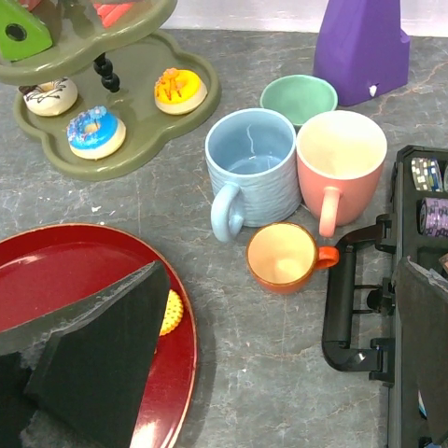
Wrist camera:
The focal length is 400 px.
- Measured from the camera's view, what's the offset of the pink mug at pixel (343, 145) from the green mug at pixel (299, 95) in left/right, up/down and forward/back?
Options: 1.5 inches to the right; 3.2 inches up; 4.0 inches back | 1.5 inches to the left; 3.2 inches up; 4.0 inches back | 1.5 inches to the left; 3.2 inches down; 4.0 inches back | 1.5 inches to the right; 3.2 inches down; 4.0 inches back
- 1.5 inches to the right; 3.2 inches down; 4.0 inches back
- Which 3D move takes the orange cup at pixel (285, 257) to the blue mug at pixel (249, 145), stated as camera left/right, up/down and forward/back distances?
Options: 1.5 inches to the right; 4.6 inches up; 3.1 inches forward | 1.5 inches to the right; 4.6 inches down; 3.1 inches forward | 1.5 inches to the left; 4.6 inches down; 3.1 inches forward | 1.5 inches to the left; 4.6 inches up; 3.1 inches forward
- 1.5 inches to the left; 4.6 inches up; 3.1 inches forward
